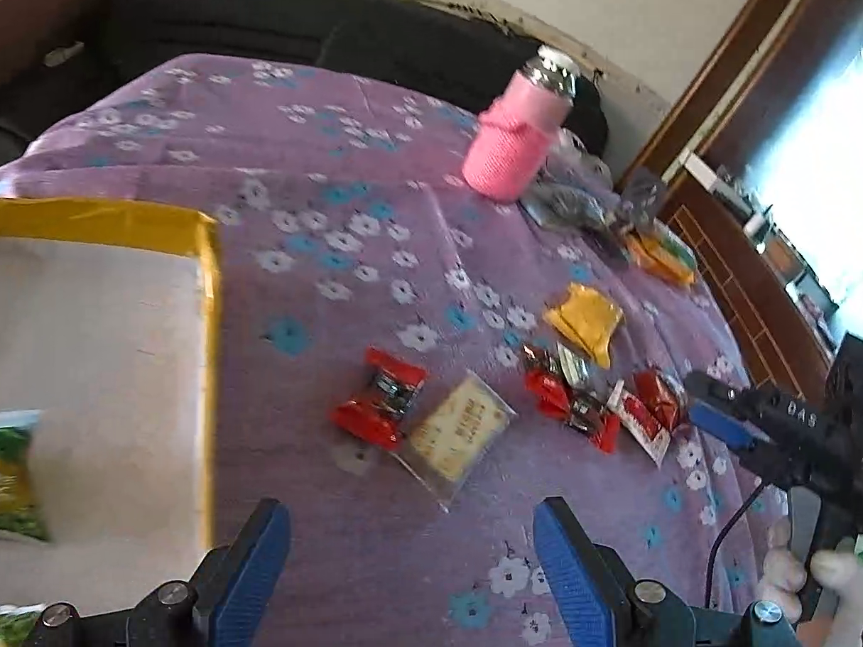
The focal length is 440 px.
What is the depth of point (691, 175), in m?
1.137
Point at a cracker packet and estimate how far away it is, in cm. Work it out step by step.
Position in the image: (458, 432)
Opposite edges: (427, 415), (481, 456)
Span in pixels = √((481 − 427)² + (456 − 415)²) = 68 px
Real span ≈ 3.9 cm
Distance from the camera = focal length × real span / span in pixels = 440 × 3.9 / 68 = 25.2 cm
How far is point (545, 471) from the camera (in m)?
0.267
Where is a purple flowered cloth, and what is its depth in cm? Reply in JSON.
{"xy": [362, 634], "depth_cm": 17.3}
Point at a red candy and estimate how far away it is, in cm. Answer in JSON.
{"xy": [378, 397], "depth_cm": 23.1}
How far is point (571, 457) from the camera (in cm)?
28.3
